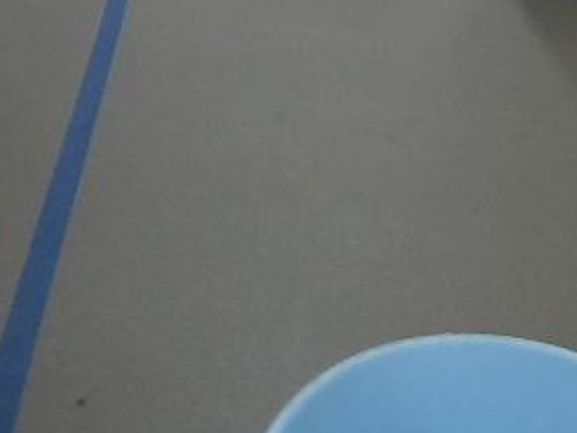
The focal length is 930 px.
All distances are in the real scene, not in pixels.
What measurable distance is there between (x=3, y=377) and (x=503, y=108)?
26.6 cm

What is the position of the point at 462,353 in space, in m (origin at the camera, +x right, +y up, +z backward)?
(0.032, -0.025, -0.173)

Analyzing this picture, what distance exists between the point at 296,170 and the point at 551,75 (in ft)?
0.579

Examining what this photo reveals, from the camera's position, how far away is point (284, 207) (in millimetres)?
357

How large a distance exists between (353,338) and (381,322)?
0.013m

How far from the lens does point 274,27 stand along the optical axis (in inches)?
19.51

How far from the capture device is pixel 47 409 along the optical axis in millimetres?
268

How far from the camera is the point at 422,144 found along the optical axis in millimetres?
406

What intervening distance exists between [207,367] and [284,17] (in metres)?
0.271

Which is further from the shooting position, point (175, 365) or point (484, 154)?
point (484, 154)

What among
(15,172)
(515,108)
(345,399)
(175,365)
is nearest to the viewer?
(345,399)

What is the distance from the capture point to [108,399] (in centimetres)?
27.2

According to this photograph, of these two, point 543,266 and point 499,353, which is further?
point 543,266

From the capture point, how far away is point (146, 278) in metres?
0.317

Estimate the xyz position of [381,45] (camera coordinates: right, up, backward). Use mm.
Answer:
(49, 91, -490)

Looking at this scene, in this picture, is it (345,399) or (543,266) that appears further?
(543,266)

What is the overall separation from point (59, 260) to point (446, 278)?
0.430 ft

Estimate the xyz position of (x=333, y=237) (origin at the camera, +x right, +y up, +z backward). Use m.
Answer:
(0.017, -0.008, -0.344)

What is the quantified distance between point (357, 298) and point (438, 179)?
0.292ft

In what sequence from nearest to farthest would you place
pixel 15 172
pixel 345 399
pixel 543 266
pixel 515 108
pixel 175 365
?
pixel 345 399, pixel 175 365, pixel 543 266, pixel 15 172, pixel 515 108

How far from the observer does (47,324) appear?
296mm

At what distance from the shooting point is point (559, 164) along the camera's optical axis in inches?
15.80

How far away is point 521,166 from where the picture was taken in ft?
1.302
